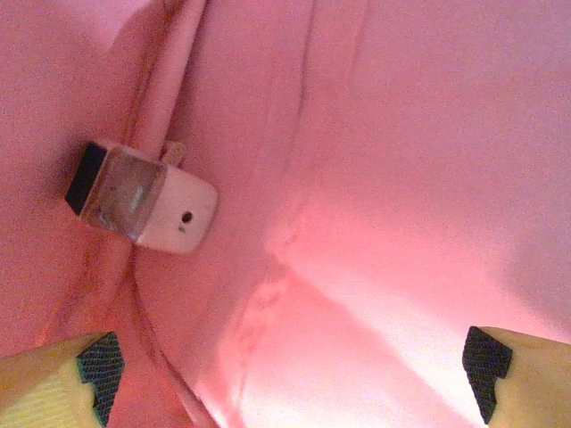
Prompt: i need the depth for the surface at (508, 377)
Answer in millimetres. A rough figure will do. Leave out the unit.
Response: 77

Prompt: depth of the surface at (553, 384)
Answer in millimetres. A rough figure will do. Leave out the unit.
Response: 64

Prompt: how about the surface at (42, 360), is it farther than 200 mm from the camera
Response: Nope

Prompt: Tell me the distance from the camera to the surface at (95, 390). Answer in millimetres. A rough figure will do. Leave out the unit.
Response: 83

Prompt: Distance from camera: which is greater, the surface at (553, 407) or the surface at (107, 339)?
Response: surface at (107, 339)

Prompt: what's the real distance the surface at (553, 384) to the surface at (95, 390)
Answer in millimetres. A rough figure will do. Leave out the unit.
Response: 98

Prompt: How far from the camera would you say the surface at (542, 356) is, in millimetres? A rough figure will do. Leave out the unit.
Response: 72

